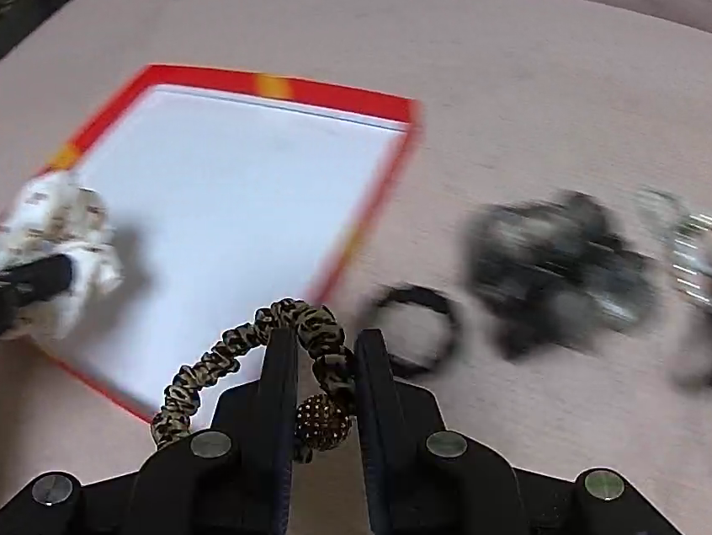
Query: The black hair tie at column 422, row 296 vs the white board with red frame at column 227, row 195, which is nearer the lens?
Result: The black hair tie.
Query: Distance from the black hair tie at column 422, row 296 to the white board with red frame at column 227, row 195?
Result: Roughly 0.149 m.
